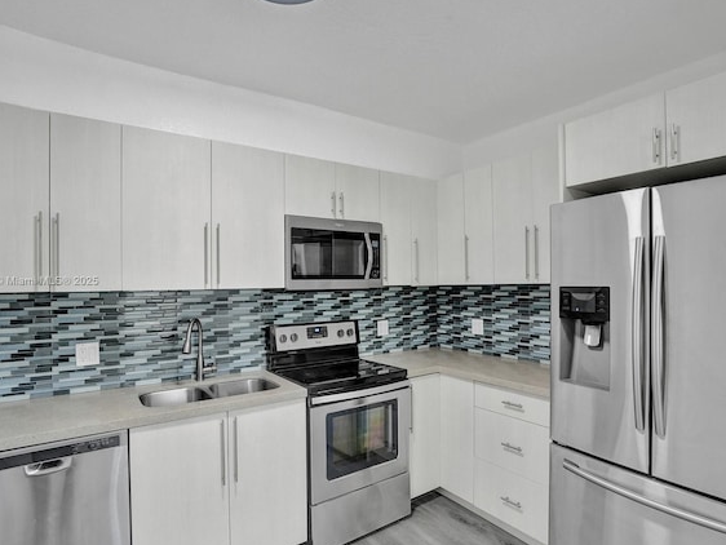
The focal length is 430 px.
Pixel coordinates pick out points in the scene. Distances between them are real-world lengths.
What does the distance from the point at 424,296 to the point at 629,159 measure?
74.0 inches

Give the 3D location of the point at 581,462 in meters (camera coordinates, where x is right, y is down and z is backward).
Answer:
(0.95, 0.83, -1.91)

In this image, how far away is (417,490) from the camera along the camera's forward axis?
2.67 meters

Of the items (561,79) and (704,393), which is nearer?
(704,393)

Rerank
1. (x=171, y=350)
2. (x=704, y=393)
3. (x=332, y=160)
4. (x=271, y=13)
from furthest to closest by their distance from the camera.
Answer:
1. (x=332, y=160)
2. (x=171, y=350)
3. (x=271, y=13)
4. (x=704, y=393)

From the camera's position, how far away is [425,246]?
3145 millimetres

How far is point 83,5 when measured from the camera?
1.77 metres

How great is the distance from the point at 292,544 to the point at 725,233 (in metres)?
2.28

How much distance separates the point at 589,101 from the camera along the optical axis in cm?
279

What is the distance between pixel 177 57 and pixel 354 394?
198 centimetres

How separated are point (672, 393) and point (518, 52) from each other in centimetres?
169

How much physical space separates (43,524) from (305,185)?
6.43 feet

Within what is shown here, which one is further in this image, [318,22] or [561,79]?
[561,79]

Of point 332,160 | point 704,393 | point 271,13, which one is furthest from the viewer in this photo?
point 332,160

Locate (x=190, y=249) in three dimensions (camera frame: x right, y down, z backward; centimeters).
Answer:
(-87, -11, -215)

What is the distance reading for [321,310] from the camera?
2.93m

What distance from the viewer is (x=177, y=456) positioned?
182 centimetres

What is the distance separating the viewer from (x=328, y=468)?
2.24 m

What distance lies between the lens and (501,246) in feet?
9.22

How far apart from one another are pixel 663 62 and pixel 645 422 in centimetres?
186

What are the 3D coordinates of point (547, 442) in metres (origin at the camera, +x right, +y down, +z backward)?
(0.93, 0.86, -2.22)

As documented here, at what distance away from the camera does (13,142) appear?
174cm
